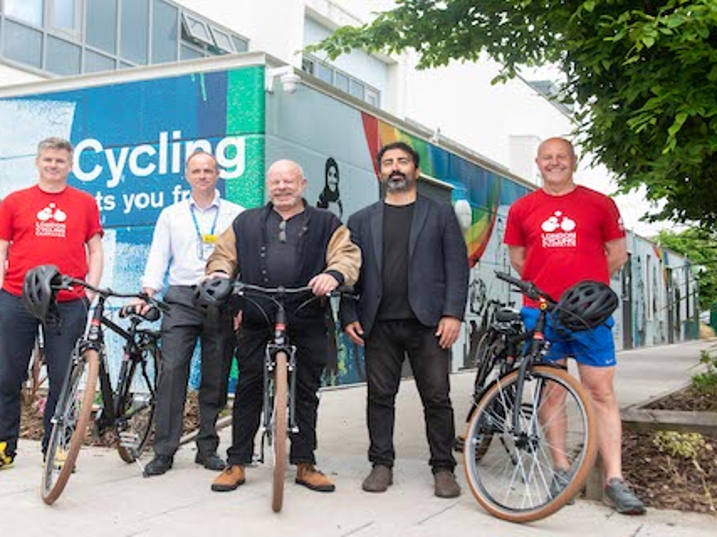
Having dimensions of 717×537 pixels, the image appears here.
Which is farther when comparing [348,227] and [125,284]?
[125,284]

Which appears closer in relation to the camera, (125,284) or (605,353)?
(605,353)

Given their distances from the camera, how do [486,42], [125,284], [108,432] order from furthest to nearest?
[125,284] → [486,42] → [108,432]

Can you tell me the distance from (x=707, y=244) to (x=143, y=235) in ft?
17.7

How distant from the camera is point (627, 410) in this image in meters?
5.00

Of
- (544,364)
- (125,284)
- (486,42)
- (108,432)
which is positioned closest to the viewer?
(544,364)

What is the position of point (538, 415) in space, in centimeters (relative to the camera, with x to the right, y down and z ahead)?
(84, 69, 420)

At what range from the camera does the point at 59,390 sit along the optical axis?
16.5 feet

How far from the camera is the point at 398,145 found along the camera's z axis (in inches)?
184

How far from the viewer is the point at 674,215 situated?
7.69 metres

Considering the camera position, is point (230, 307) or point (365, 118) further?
point (365, 118)

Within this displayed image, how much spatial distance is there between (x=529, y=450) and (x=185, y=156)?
16.9ft

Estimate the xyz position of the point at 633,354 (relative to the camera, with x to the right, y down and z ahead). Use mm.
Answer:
(6472, 2038, 21133)

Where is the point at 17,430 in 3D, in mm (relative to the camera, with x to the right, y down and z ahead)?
(-2020, 961, 5106)

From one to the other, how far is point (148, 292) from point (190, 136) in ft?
11.8

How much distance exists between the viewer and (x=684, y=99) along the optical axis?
459 centimetres

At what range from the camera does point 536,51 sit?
7130mm

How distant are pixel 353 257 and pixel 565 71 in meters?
2.27

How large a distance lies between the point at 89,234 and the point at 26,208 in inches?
15.5

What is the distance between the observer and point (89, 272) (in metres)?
5.08

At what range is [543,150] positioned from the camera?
15.2 feet

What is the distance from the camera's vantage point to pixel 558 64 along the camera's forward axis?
20.2 ft

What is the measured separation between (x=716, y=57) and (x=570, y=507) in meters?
2.29
